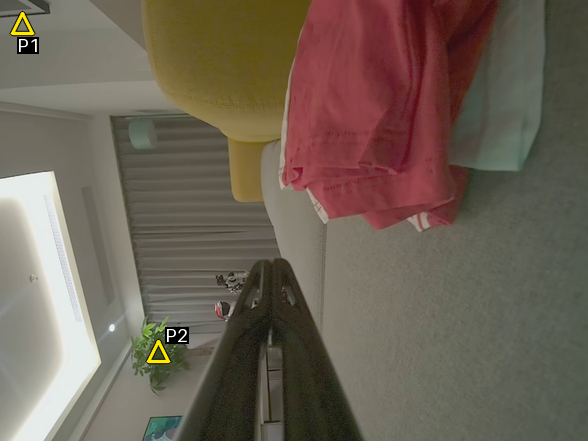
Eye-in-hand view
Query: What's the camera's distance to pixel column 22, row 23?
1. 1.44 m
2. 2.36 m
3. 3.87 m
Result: 1. 1.44 m
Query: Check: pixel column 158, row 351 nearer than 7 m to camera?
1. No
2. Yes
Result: 2. Yes
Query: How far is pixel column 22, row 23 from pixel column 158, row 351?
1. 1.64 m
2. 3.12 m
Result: 2. 3.12 m
